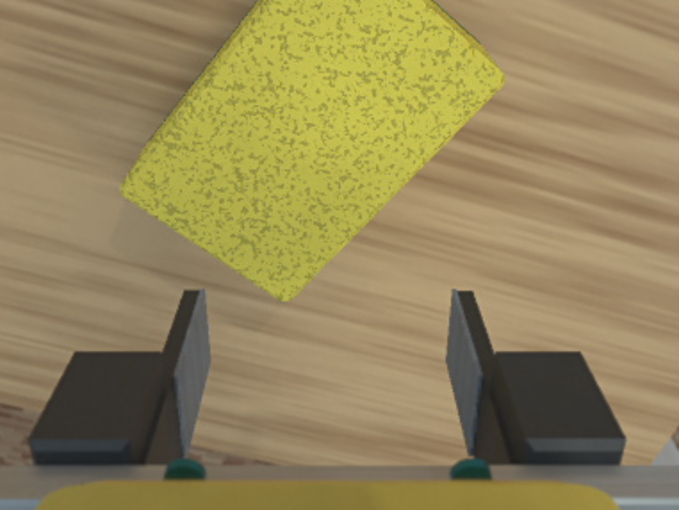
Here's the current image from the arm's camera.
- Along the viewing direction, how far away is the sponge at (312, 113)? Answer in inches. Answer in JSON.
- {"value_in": 7.9}
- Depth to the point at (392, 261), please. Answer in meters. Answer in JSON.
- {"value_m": 0.275}
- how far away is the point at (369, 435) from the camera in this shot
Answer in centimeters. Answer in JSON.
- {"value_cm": 32.7}
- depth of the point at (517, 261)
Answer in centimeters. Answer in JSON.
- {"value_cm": 27.6}
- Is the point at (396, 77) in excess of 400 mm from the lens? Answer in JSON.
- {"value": false}
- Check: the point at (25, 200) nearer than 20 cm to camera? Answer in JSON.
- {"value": false}
